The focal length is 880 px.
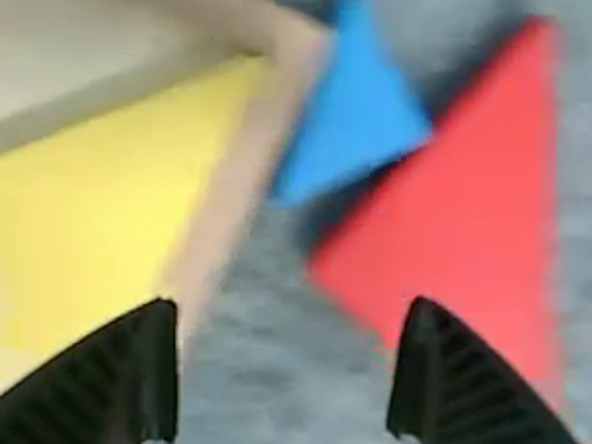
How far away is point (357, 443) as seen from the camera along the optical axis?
7.51 inches

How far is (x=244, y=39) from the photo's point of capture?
0.549 feet

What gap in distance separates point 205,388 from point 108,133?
5.8 cm

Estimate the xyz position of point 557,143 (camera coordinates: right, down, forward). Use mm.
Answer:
(53, -16, 182)

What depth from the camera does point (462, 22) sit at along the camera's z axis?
177 mm

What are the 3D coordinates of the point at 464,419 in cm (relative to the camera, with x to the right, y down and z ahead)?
(1.9, 2.2, 10.2)

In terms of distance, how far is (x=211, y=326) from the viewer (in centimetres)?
18.5

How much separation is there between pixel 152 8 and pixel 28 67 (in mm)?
28

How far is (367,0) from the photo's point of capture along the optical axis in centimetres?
17.5

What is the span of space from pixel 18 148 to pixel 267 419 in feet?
0.252

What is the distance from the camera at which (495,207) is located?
6.89 inches

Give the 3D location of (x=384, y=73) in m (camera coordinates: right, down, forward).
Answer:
(0.017, -0.029, 0.171)

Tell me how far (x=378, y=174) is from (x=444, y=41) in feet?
0.098

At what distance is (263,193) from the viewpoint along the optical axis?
0.595ft

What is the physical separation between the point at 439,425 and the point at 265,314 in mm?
87

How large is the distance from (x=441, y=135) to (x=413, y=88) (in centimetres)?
1.2

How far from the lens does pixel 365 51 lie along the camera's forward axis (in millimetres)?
171

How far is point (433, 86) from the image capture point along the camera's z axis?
0.588ft
